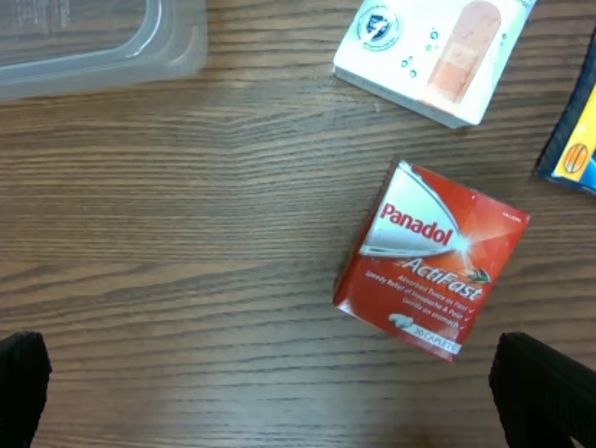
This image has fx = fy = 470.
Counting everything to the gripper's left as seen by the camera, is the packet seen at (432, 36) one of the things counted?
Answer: no
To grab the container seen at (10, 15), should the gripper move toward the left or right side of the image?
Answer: left
